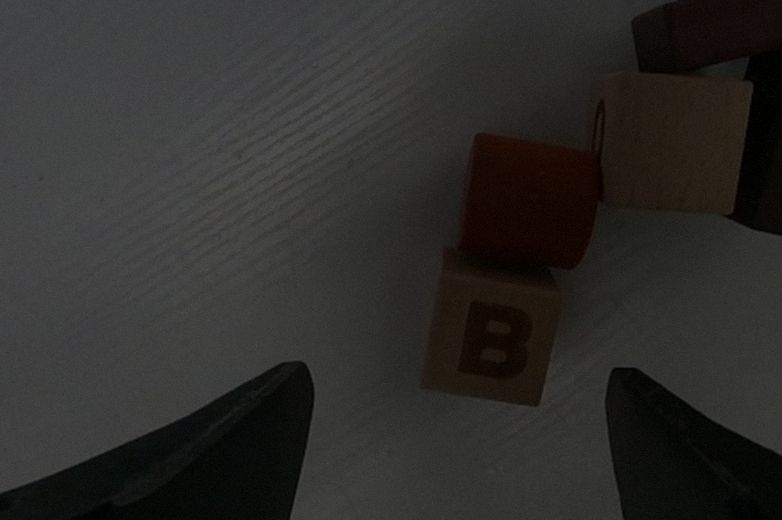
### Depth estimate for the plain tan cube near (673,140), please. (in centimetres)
It's 15.3 centimetres away.

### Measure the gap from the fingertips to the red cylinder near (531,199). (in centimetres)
Distance is 4.3 centimetres.

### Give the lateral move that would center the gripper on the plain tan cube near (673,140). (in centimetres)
My estimate is 4.7 centimetres to the right.

